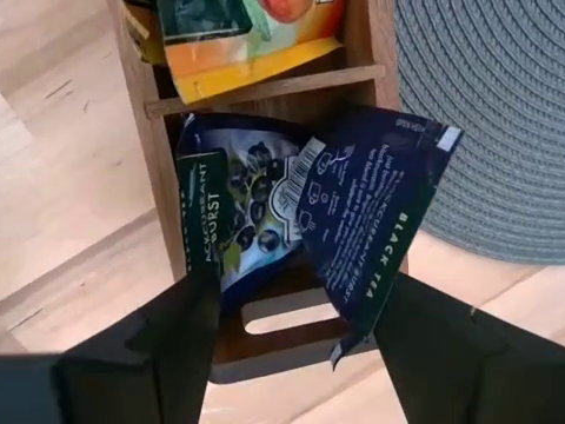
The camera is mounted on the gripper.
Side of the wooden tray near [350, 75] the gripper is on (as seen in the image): left
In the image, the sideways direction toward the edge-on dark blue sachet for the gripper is right.
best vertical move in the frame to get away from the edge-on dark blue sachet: down
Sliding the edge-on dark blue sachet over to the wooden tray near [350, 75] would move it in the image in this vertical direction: up.
